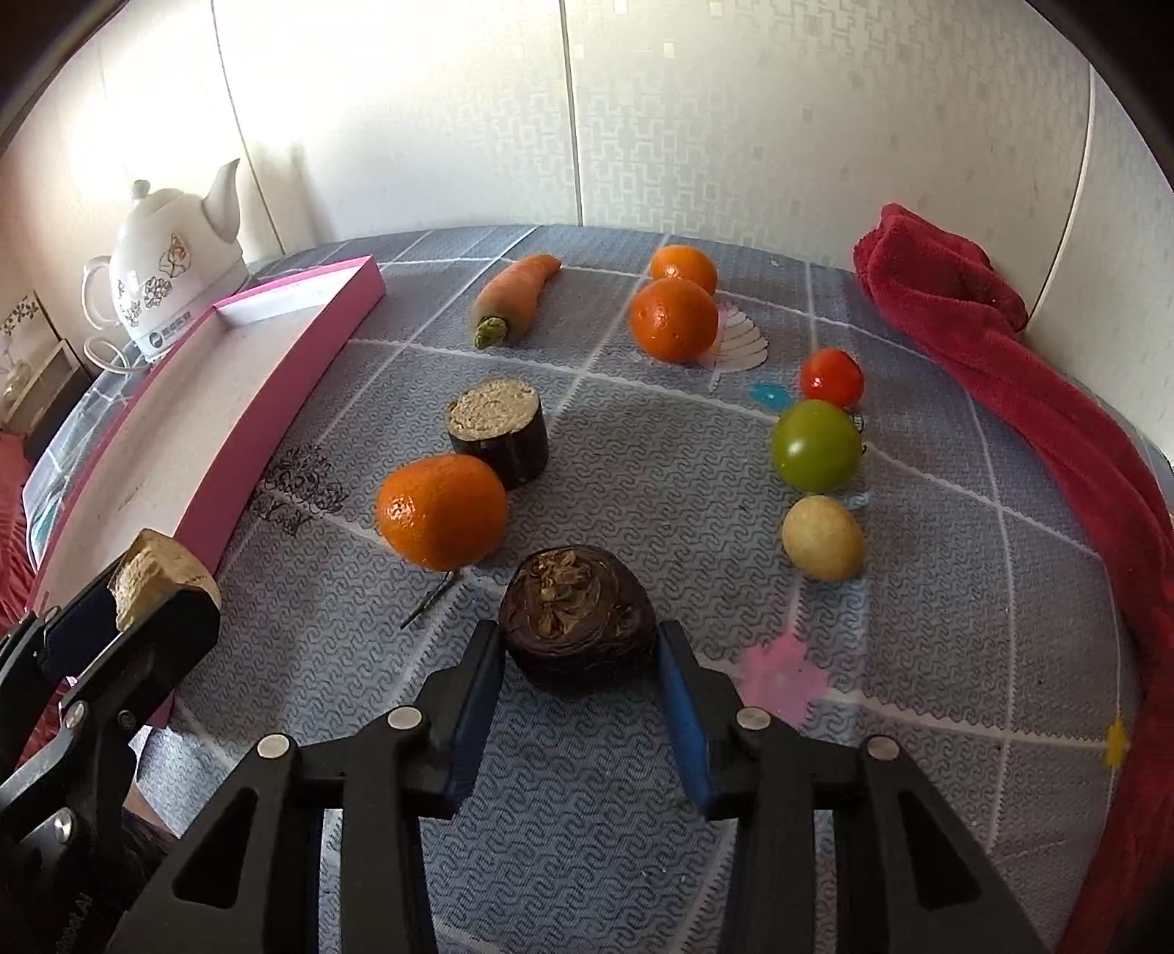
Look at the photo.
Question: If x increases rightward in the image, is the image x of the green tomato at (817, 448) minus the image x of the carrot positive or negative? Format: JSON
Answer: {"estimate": "positive"}

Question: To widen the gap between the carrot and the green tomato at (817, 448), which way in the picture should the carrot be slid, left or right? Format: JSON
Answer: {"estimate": "left"}

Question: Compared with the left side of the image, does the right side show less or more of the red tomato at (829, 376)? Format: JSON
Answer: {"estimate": "more"}

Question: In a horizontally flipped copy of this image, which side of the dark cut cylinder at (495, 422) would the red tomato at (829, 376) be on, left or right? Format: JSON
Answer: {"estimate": "left"}

